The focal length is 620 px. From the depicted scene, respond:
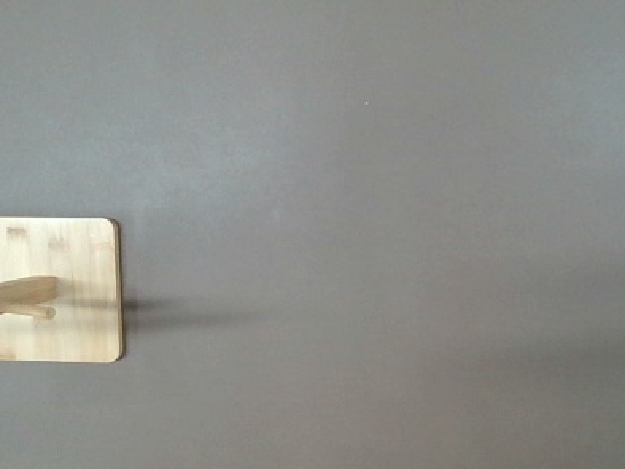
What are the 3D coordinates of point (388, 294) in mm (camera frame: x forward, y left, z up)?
(654, -82, -65)

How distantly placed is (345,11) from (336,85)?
0.238 feet

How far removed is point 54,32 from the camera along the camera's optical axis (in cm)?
67.7

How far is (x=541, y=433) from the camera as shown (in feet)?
2.112

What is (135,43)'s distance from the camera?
669 mm

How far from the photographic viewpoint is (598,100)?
62.6 cm

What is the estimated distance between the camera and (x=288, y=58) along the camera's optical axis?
654mm

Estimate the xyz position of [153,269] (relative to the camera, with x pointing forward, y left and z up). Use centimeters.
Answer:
(67.8, 17.1, -3.9)

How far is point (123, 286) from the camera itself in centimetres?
68.1

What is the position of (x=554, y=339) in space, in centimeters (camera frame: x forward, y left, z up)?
(63.9, -25.9, -11.2)

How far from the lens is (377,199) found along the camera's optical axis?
2.136 feet

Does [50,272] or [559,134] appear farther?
[50,272]

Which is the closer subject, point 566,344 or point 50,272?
point 566,344

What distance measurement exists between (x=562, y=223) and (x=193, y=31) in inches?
16.95

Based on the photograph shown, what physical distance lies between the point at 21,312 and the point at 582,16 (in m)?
0.610

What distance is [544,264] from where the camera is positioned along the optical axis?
637 mm

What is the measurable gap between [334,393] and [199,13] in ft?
1.386

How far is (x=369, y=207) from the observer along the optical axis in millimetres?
652

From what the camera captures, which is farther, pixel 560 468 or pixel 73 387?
pixel 73 387

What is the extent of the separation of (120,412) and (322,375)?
0.233 meters

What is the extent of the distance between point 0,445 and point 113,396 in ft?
0.489
